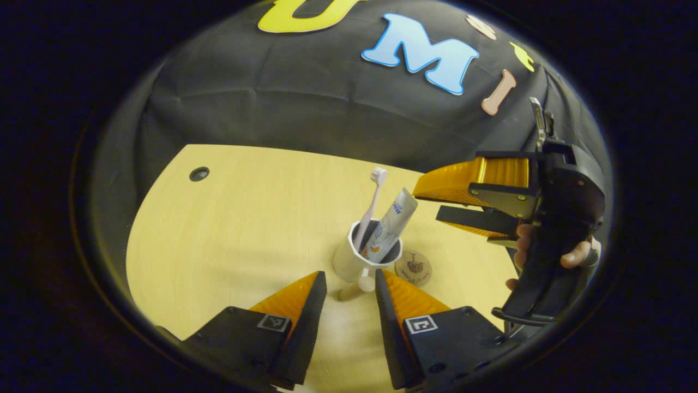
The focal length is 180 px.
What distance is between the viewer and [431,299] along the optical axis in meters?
0.087

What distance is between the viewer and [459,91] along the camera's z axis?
0.426m

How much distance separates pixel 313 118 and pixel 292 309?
0.574m

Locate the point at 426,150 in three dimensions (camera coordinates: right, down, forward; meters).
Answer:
(0.325, -0.227, 0.651)

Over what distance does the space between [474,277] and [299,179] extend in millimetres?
493

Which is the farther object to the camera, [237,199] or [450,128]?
[450,128]

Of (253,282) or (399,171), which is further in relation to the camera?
(399,171)

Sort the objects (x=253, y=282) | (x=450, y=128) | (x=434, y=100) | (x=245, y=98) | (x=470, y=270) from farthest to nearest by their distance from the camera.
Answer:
(x=450, y=128) > (x=434, y=100) > (x=245, y=98) > (x=470, y=270) > (x=253, y=282)

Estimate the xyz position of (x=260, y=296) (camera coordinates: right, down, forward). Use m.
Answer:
(-0.122, 0.151, 0.179)

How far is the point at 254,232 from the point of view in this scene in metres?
0.249

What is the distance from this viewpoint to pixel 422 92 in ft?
1.483

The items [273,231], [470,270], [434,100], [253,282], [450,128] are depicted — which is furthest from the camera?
[450,128]

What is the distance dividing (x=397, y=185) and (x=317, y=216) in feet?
0.903

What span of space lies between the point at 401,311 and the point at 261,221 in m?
0.263

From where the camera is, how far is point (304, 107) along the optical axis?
47.4 centimetres

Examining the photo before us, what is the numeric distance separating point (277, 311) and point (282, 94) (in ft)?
1.948

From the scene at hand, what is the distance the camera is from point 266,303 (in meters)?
0.083

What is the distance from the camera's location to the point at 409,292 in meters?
0.102

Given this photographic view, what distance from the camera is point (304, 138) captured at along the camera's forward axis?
1.829 feet

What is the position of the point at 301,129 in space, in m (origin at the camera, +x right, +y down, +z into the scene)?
(-0.161, -0.265, 0.530)

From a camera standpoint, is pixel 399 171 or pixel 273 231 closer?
pixel 273 231

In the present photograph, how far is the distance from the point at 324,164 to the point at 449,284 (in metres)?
0.446

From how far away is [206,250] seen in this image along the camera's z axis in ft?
0.620
